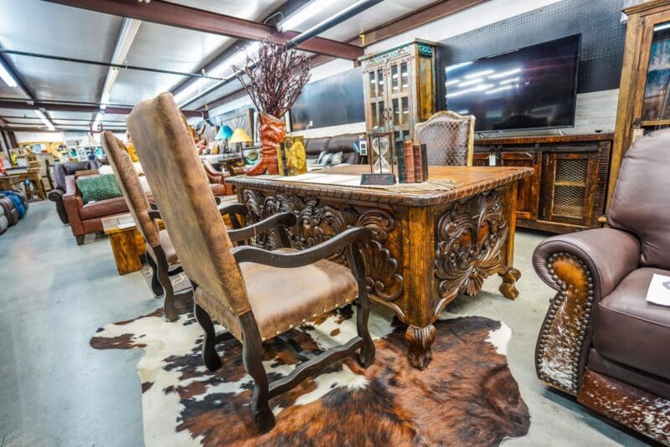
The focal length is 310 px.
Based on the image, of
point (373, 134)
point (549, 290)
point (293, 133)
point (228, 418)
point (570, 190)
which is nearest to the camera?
point (228, 418)

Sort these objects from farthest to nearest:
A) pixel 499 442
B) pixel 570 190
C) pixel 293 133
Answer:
1. pixel 293 133
2. pixel 570 190
3. pixel 499 442

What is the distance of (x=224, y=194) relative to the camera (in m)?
5.22

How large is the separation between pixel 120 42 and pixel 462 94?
16.6 feet

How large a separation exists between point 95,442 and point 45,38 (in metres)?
5.88

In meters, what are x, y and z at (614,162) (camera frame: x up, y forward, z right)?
(0.48, 2.48, 2.22)

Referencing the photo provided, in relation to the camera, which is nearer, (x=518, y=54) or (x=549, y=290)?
(x=549, y=290)

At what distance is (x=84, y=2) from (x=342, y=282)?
13.5ft

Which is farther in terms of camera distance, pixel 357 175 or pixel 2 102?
pixel 2 102

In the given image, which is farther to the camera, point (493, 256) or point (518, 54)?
point (518, 54)

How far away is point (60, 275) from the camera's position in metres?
2.98

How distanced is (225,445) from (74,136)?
20933mm

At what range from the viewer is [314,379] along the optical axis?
1372 mm

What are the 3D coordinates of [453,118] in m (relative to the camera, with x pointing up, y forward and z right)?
(0.77, 2.27, 0.86)

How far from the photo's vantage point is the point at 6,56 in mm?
5191

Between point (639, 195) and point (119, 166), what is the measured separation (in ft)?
7.91

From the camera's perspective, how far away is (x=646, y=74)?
2.28 metres

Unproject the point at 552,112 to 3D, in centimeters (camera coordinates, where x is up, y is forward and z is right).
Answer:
(106, 297, 207)

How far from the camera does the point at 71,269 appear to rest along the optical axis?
3.13m

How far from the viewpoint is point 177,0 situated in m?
3.68

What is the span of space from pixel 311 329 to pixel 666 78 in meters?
3.09

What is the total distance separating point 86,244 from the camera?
4.12 m

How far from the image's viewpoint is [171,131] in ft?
2.61
